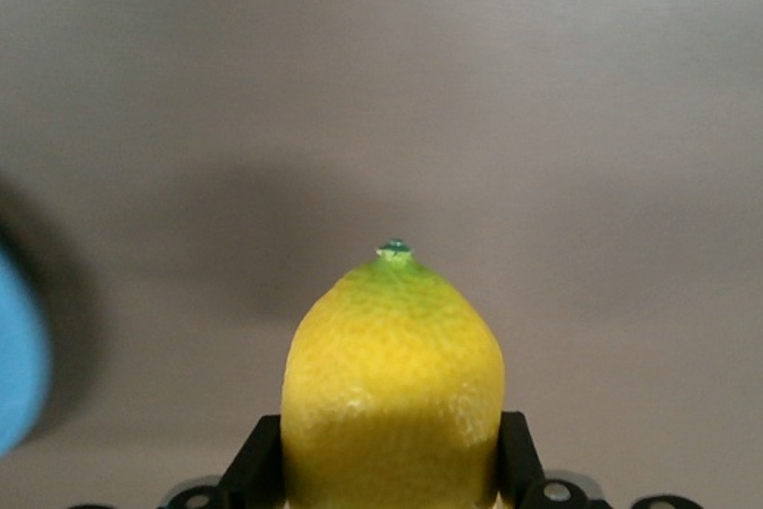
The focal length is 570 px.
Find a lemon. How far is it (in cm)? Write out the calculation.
Location: (394, 369)
Edges: (283, 402), (497, 419)
Size in pixels = √((497 − 283)² + (419 − 402)²) = 215 px
Physical size ≈ 5.6 cm
Distance from the camera = focal length × physical size / size in pixels = 570 × 5.6 / 215 = 14.8 cm
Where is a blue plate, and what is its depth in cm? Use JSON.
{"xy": [2, 337], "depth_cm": 29.2}
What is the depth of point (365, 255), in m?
0.302
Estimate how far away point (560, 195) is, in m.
0.293
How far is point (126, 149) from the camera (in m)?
0.273
